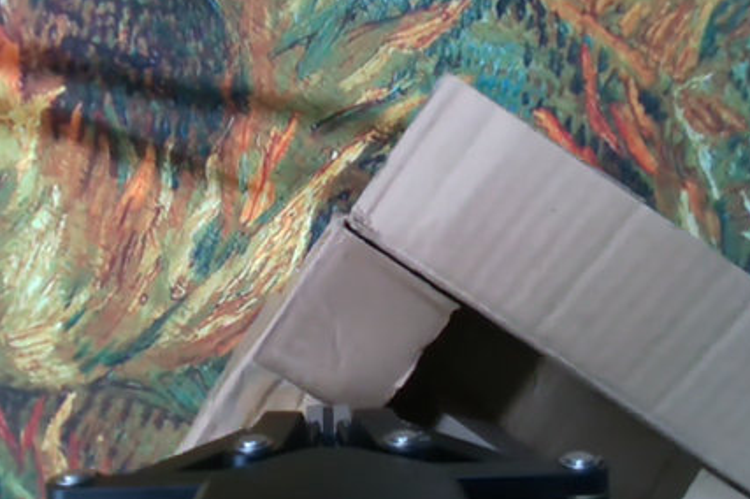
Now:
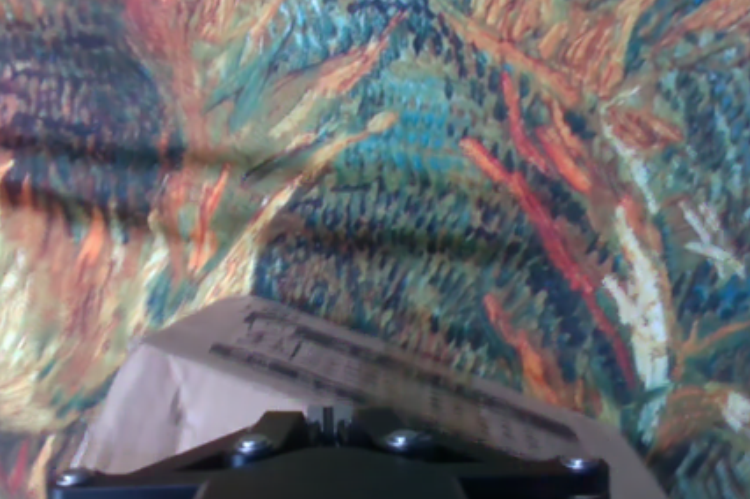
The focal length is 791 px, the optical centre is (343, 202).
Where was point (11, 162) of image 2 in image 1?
[62, 88]
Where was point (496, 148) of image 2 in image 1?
[569, 121]
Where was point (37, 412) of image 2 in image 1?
[57, 368]
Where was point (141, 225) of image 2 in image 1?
[195, 170]
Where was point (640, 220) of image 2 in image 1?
[702, 206]
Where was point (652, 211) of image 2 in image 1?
[715, 197]
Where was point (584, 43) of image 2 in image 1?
[663, 24]
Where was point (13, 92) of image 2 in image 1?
[64, 12]
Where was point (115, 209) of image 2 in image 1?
[170, 151]
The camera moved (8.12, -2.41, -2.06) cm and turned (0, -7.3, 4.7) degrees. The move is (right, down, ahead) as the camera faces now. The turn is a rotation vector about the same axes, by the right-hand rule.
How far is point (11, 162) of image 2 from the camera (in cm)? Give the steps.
Match in image 1: (62, 88)
Lens distortion: small
Corrected for the turn = (62, 88) rotated by (0, 7.3, -4.7) degrees = (163, 111)
Disparity in x = 163 - 11 = 152 px
Pixels from centre = 163 - 343 = -180 px
Depth = (focal length × move right - pixels from centre × move ahead) / disparity = (791 × 8.12 - (-180) × (-2.06)) / 152 = (6422.92 - 370.8) / 152 = 6052.12 / 152 = 39.8 cm
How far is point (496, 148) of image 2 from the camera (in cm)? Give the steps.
Match in image 1: (569, 121)
Lens distortion: small
Corrected for the turn = (569, 121) rotated by (0, 7.3, -4.7) degrees = (675, 94)
Disparity in x = 675 - 496 = 179 px
Pixels from centre = 675 - 343 = 332 px
Depth = (focal length × move right - pixels from centre × move ahead) / disparity = (791 × 8.12 - 332 × (-2.06)) / 179 = (6422.92 - (-683.92)) / 179 = 7106.84 / 179 = 39.7 cm
